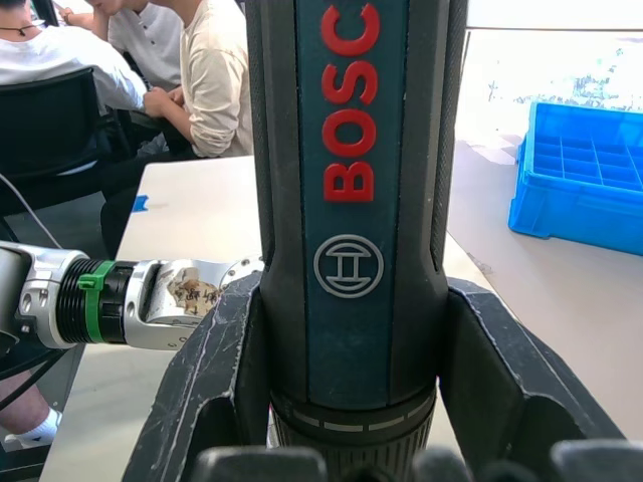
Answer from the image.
In terms of distance to the camera, which is greater: the surface at [394, 185] or the surface at [567, 270]? Return JSON. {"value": "surface at [567, 270]"}
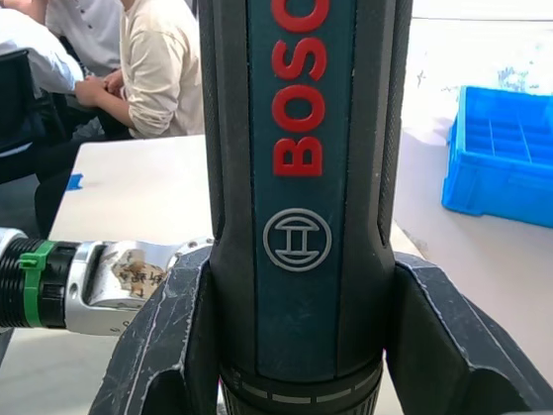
In terms of distance to the camera, which is greater: the surface at [34, 347] or the surface at [305, 230]? Return JSON. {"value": "surface at [34, 347]"}
